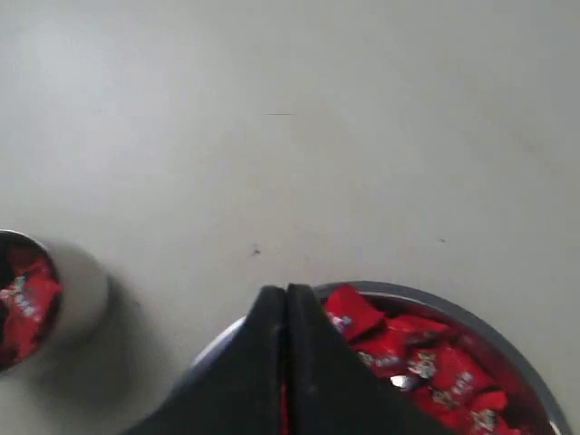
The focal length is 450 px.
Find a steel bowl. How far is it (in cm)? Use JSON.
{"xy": [535, 410], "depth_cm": 24.5}
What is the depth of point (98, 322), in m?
0.261
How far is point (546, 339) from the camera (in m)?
0.285
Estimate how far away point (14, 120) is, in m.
0.297
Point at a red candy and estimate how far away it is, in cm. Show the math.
Position in the image: (353, 316)
Edge pixels: (331, 293), (368, 330)
Span in pixels = √((368 - 331)² + (330 - 293)²) = 52 px
Physical span ≈ 2.8 cm
Depth = focal length × physical span / span in pixels = 450 × 2.8 / 52 = 24.2 cm
